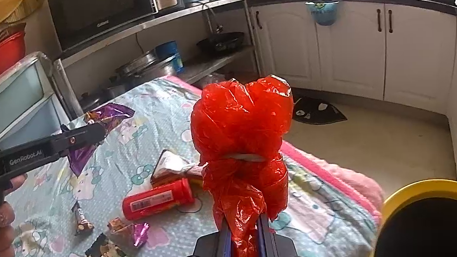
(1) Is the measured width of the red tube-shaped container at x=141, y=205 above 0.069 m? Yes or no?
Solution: no
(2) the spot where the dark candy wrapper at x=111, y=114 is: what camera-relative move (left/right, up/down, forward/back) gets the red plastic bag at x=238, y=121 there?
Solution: left 0.130 m, up 0.025 m, forward 0.089 m
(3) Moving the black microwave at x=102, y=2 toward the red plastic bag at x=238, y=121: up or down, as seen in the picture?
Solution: down
